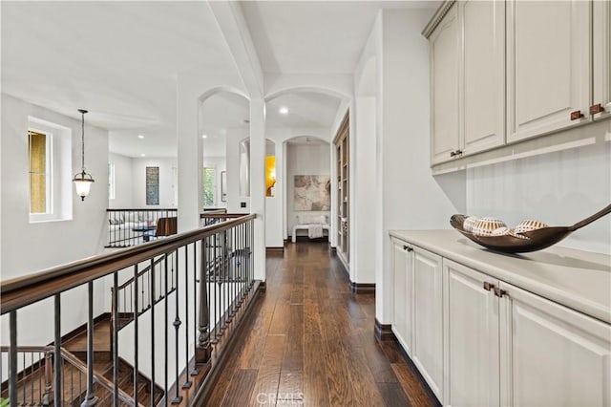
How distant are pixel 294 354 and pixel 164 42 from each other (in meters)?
3.26

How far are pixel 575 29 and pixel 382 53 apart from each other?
5.04ft

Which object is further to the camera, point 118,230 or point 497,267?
point 118,230

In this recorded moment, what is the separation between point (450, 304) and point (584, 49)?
1131mm

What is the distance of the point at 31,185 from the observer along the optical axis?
562 centimetres

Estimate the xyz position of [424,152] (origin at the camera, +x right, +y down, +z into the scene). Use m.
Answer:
(0.95, -0.41, 2.47)

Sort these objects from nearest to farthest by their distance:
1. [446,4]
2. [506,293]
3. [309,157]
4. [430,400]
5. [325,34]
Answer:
[506,293] < [430,400] < [446,4] < [325,34] < [309,157]

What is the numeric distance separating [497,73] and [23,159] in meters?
6.55

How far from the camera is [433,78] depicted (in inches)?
93.5

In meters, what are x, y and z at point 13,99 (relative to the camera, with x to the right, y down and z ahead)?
(-4.62, -1.64, 4.90)

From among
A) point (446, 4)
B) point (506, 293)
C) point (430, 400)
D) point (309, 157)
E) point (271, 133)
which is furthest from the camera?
point (309, 157)

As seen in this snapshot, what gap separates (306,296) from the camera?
3623mm

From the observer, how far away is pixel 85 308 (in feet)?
21.6

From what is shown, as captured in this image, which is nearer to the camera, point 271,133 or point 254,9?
point 254,9

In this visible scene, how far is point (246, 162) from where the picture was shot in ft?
25.2

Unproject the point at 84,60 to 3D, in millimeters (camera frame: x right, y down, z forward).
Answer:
(-2604, -1681, 3643)

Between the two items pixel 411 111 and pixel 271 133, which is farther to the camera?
pixel 271 133

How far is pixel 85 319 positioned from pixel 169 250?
271 inches

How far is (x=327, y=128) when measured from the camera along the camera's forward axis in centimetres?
709

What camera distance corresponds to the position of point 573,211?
1.43 metres

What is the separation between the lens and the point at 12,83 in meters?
4.37

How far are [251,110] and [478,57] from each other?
2.77 metres

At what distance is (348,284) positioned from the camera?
4.12 metres
